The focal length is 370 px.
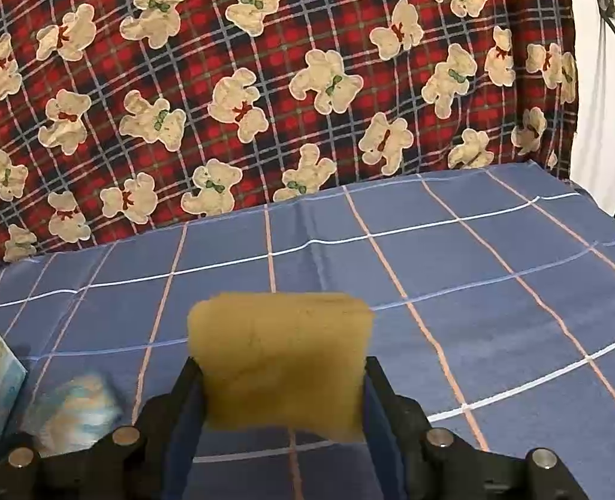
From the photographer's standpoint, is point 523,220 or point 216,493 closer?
point 216,493

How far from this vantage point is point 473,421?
6.05 inches

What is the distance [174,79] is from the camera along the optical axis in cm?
32.9

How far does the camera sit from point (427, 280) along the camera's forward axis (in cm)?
25.5

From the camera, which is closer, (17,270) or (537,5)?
(537,5)

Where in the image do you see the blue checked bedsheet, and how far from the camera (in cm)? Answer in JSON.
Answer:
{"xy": [515, 312], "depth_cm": 21.2}

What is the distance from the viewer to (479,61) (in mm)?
358

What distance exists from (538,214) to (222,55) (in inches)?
13.65

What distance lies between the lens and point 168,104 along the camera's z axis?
34.1 cm

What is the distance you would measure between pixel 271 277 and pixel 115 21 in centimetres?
29.4

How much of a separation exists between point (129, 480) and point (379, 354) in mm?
164

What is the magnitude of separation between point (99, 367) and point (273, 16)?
348 millimetres

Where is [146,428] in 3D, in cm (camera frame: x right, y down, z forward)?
(-3.8, 4.3, 7.5)

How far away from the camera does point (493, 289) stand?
23.5 cm

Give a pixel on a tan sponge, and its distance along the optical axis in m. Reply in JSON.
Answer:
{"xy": [282, 367], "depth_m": 0.102}

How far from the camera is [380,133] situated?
1.277 feet

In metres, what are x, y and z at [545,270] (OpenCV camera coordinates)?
(0.183, 0.013, 0.241)

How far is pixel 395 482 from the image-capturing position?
6.7 cm

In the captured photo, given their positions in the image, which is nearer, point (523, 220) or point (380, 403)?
point (380, 403)
